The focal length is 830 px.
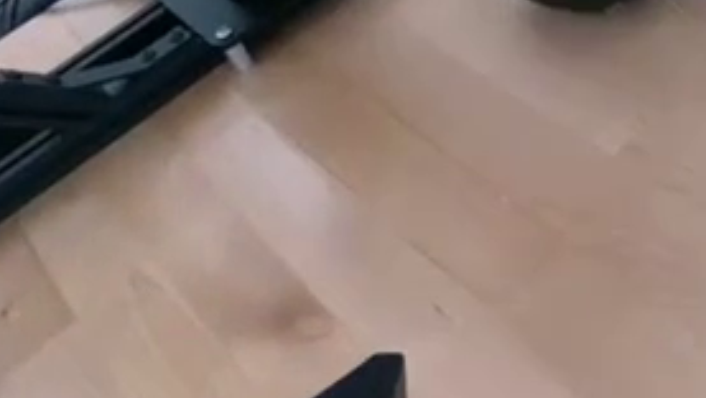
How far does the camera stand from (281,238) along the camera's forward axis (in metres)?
0.41

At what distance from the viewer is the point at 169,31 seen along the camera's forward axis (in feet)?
1.81

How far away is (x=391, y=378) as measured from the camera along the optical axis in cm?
9.4

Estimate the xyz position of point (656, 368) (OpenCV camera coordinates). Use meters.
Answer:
(0.114, 0.064, 0.295)

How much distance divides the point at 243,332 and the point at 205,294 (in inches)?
1.37

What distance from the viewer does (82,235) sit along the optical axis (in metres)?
0.47

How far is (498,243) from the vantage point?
36.3cm

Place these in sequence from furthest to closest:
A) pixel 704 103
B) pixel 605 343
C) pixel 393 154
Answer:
pixel 393 154 → pixel 704 103 → pixel 605 343

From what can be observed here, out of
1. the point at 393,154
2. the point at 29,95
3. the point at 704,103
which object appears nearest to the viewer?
the point at 704,103

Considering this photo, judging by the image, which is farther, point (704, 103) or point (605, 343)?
point (704, 103)

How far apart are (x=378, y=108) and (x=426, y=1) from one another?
3.50 inches

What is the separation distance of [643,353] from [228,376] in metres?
0.18

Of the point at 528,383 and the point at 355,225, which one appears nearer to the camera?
the point at 528,383

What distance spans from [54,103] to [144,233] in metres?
0.10

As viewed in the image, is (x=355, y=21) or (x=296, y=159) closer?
(x=296, y=159)

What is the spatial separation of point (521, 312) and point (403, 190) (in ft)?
0.32

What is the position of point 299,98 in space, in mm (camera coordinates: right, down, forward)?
(-28, -56, 483)

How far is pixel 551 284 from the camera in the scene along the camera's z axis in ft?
1.11

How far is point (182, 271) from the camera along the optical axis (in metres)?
0.43

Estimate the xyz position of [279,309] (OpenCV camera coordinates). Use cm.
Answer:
(-3.2, 5.1, 38.7)

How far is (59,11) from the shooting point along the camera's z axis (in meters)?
0.64

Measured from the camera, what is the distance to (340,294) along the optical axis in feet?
1.24
